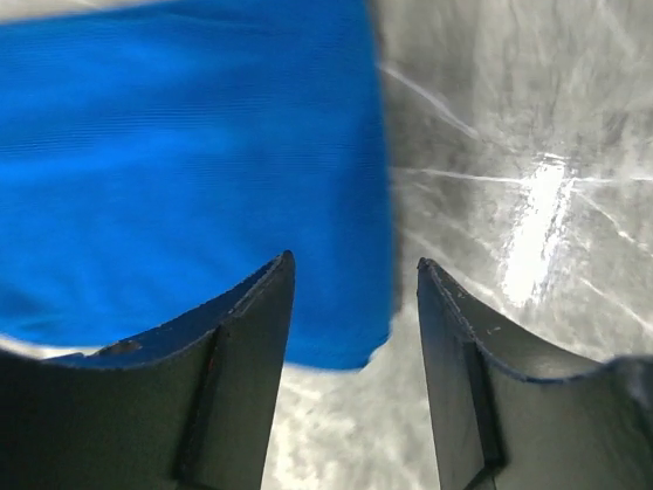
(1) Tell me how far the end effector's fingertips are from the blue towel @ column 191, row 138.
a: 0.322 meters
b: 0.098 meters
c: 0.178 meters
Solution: b
